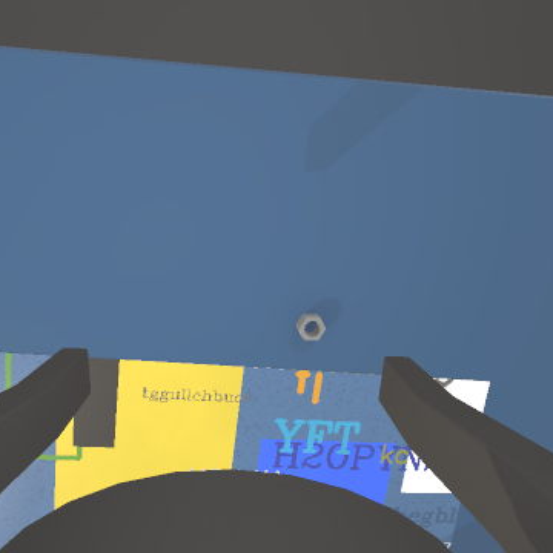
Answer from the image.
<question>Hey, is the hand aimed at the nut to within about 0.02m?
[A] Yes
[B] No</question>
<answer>B</answer>
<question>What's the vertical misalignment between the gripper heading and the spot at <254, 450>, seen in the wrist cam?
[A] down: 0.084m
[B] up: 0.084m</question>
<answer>A</answer>
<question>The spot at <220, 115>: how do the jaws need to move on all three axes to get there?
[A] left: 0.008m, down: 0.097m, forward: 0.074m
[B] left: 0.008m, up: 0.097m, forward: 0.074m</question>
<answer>B</answer>
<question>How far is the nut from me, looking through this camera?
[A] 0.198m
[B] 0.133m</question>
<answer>A</answer>
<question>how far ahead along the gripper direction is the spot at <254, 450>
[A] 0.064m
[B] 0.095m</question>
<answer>A</answer>
